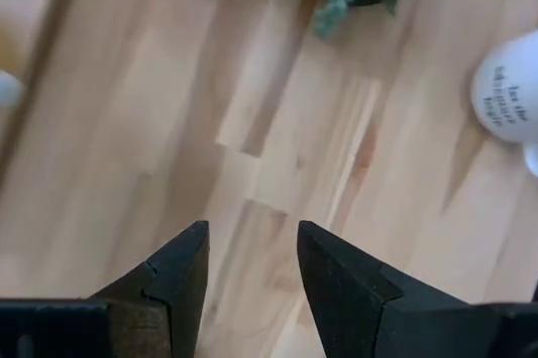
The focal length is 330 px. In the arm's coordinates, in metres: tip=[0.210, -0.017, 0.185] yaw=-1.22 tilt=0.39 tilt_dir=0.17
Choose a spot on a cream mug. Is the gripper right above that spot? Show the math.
Cream mug: at (510, 96)
Going straight down, the gripper lands at: (224, 207)
Error right in the picture ≈ 0.244 m
Error up in the picture ≈ 0.096 m
Picture right, in the arm's axes = (cos(yaw), sin(yaw)) = (cos(-1.22), sin(-1.22)) = (0.344, -0.939)
Picture up, in the arm's axes = (-sin(yaw), cos(yaw)) = (0.939, 0.344)
Move = error right × picture right + error up × picture up = 0.244 × (0.344, -0.939) + 0.096 × (0.939, 0.344) = (0.174, -0.196) m
Goal = tip + move = (0.210, -0.017) + (0.174, -0.196) = (0.384, -0.213) m
Length of the move = √(0.174² + (-0.196)²) = 0.262 m
Lined up (within 0.02 m)? 0.262 ≥ 0.02, so no
